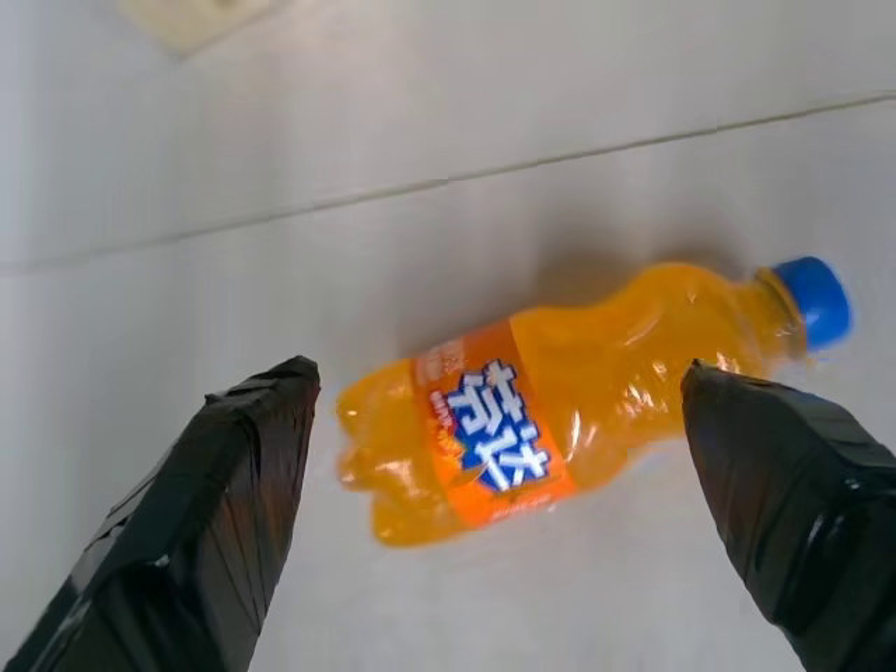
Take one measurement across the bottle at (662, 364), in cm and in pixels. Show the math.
Actual size: about 15.2 cm
Edge pixels: (341, 476), (847, 300)
Size in pixels = sqrt((847 - 341)^2 + (476 - 300)^2) = 536 px
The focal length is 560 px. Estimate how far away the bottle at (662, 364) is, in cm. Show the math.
Distance = focal length * actual size / size in pixels = 560 * 15.2 / 536 = 15.9 cm
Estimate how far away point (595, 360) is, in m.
0.152
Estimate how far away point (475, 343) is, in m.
0.166
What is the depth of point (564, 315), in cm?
16.5
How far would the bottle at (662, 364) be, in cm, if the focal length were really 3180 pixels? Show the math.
Distance = focal length * actual size / size in pixels = 3180 * 15.2 / 536 = 90.2 cm
